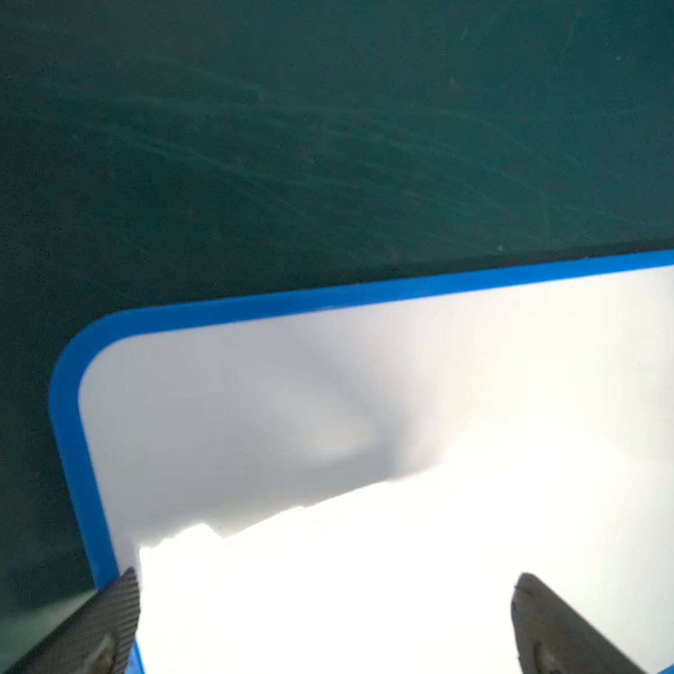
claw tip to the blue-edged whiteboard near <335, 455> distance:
3.1 cm
